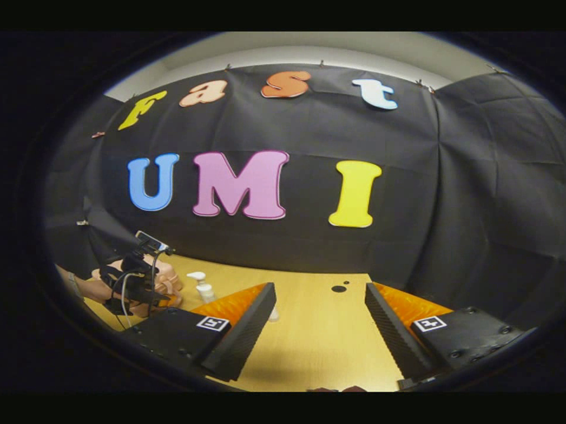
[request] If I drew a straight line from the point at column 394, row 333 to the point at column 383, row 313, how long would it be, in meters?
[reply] About 0.022m.
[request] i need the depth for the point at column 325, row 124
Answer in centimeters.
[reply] About 54.5cm.
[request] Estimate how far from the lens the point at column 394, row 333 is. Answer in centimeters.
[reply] About 5.7cm.
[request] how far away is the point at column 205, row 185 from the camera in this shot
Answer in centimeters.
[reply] About 65.1cm.
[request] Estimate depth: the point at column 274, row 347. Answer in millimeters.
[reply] About 298mm.
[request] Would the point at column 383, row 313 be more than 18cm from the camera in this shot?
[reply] No.
